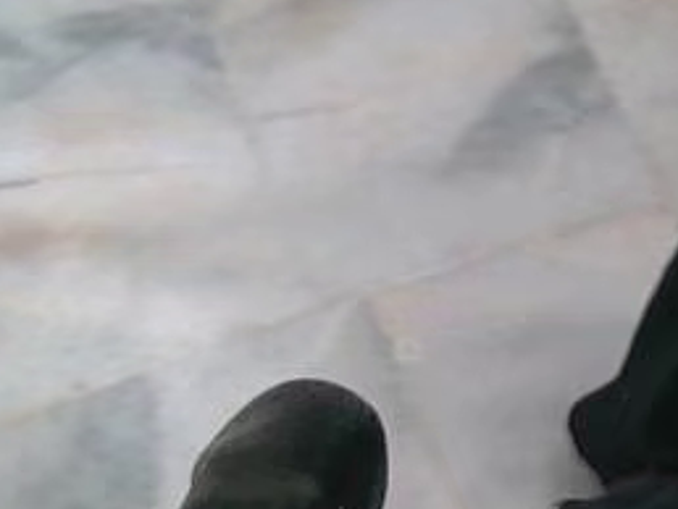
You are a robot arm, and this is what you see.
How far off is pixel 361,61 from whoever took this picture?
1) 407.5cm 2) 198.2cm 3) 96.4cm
3
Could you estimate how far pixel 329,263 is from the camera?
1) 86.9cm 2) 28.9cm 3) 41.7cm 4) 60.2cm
1
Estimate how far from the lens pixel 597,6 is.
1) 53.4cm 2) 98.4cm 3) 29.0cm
2
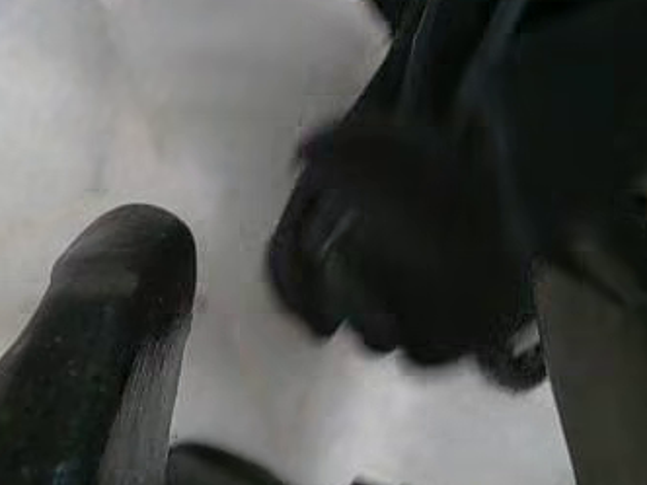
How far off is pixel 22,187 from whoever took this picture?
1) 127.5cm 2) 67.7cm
2
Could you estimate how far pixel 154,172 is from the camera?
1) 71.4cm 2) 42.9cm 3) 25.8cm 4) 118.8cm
1
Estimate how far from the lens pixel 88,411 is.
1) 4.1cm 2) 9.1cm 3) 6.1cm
3
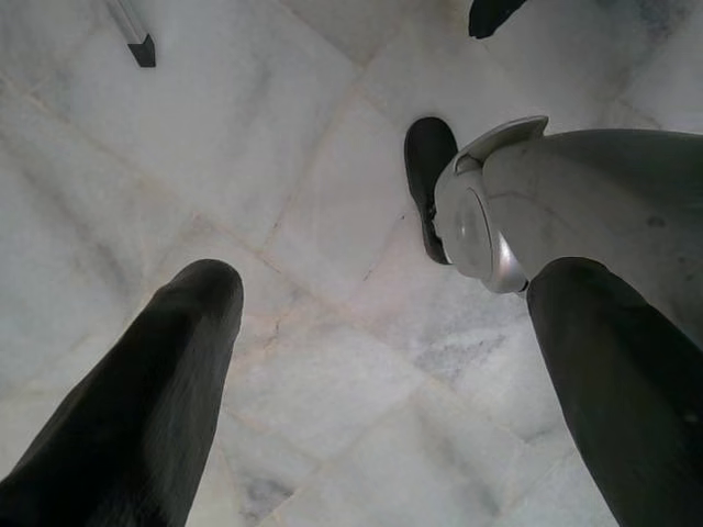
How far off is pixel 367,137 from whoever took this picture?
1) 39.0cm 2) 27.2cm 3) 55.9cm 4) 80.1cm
3
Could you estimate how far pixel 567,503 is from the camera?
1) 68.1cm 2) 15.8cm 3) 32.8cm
1
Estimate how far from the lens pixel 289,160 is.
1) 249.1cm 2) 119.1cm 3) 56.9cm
3
